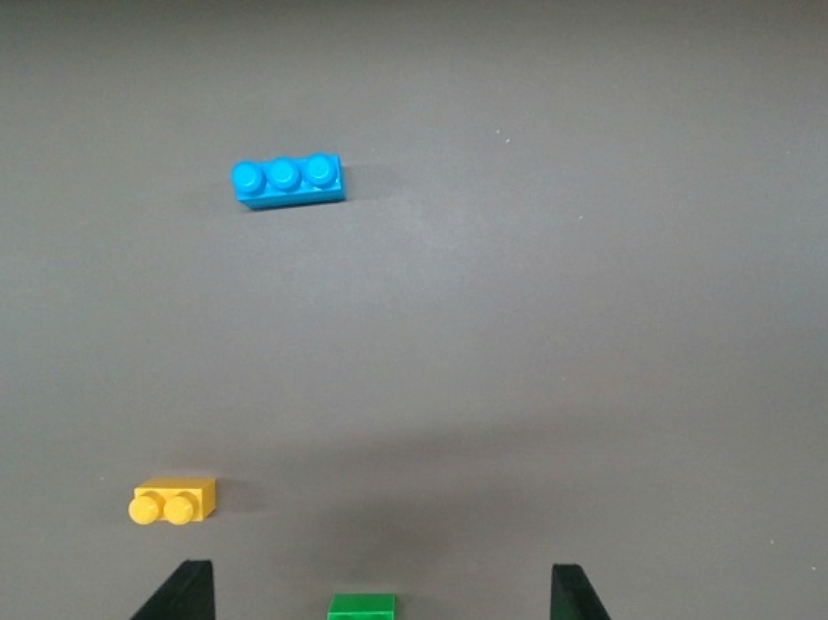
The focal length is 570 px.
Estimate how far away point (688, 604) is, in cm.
58.4
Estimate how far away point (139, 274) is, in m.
0.545
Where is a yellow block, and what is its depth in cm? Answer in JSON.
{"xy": [179, 501], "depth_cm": 51.0}
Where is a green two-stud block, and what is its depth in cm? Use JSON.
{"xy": [360, 617], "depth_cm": 53.5}
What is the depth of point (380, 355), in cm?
55.6
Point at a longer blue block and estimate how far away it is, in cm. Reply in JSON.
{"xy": [285, 180], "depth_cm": 49.2}
